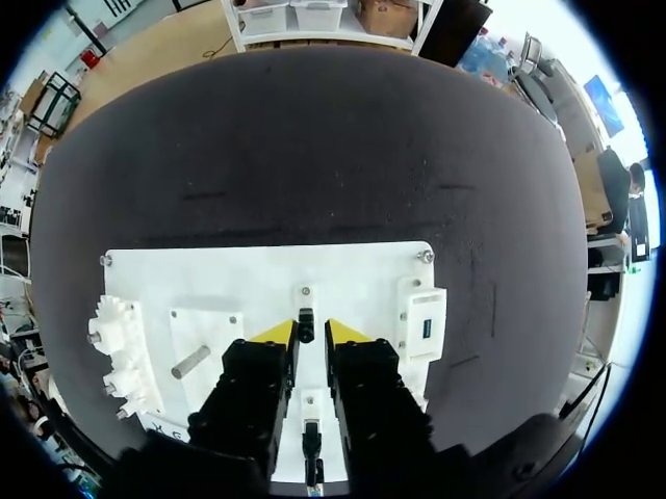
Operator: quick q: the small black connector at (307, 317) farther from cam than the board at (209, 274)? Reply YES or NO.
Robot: NO
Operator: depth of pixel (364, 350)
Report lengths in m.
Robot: roughly 0.091 m
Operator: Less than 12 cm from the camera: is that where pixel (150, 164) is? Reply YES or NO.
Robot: NO
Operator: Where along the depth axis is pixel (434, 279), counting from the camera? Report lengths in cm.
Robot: roughly 15.5 cm
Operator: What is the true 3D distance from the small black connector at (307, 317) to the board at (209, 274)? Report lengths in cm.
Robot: roughly 7.7 cm
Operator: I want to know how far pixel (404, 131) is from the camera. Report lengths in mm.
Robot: roughly 165 mm
